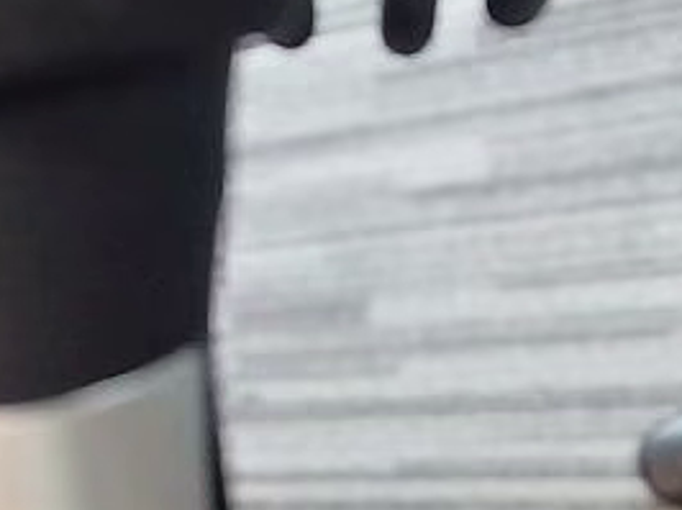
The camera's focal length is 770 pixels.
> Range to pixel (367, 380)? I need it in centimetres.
roughly 61.1 cm
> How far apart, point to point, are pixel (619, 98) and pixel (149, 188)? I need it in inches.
roughly 23.3 in
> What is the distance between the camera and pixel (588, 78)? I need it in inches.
roughly 23.6 in
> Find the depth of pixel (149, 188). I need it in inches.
roughly 2.0 in
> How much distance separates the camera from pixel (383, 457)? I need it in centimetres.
roughly 59.9 cm
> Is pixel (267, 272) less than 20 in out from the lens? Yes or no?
no
